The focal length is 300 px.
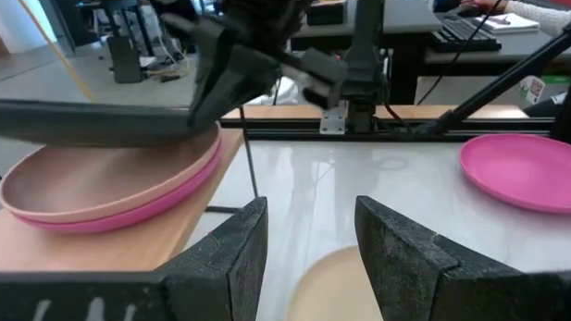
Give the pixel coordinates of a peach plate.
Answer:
[99, 174]

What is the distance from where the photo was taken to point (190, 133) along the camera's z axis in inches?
10.06

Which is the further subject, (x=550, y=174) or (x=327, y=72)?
(x=550, y=174)

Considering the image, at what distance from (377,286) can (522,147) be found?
22.63 inches

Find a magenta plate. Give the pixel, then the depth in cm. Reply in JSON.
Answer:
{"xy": [127, 214], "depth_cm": 22.9}

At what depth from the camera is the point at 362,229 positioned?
0.096m

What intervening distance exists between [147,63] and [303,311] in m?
3.936

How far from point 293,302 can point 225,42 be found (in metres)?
0.272

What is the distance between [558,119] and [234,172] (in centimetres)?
59.4

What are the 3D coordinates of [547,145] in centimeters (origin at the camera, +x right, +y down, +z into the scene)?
(43.9, -2.5, 49.7)

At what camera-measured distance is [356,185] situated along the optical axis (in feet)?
1.622

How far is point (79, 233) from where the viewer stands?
0.240 metres

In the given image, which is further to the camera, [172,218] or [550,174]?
[550,174]

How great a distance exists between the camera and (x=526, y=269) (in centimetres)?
34.6

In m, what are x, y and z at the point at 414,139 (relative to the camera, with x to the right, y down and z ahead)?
(0.251, -0.041, 0.584)

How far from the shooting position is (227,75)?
0.830 feet

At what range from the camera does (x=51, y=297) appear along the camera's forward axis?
0.034 meters

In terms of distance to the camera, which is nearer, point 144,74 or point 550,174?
point 550,174

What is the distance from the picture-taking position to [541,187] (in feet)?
1.474
